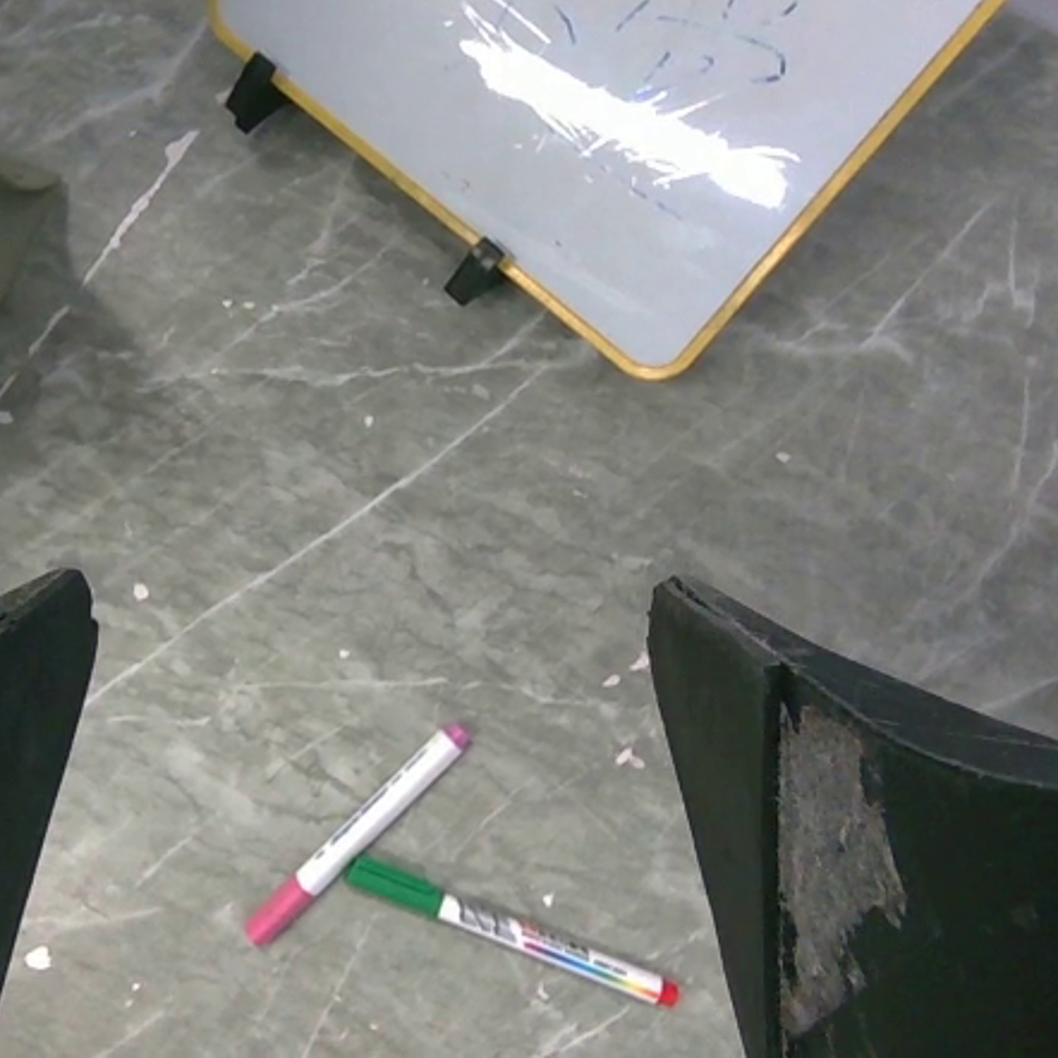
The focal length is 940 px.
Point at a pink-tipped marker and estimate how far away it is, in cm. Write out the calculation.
Location: (427, 764)
Endpoints: (251, 940), (462, 729)
Span in pixels = √((462 − 251)² + (940 − 729)²) = 298 px
Actual span ≈ 12.3 cm
Depth = focal length × actual span ÷ span in pixels = 940 × 12.3 ÷ 298 = 38.8 cm
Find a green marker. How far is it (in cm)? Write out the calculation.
Location: (369, 877)
Endpoints: (351, 867), (677, 1000)
Span in pixels = √((677 − 351)² + (1000 − 867)²) = 352 px
Actual span ≈ 14.1 cm
Depth = focal length × actual span ÷ span in pixels = 940 × 14.1 ÷ 352 = 37.7 cm
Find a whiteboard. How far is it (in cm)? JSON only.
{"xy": [623, 94], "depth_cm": 39.6}
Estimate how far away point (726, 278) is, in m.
0.394
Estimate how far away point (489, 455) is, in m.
0.438
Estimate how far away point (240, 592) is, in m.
0.429
